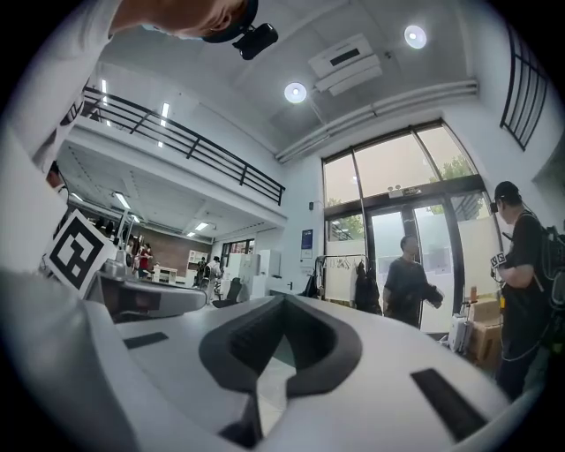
which farther pixel [237, 285] or pixel [214, 237] = pixel [214, 237]
farther from viewpoint pixel [196, 171] vs pixel [250, 150] = pixel [250, 150]
nearest pick (pixel [314, 142], pixel [225, 244]) = pixel [314, 142]
estimated 3D distance, pixel [296, 104] to pixel [225, 244] = 6.21 m
pixel [250, 150] ↔ pixel [237, 285] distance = 3.86 m
pixel [296, 104] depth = 3.01 m
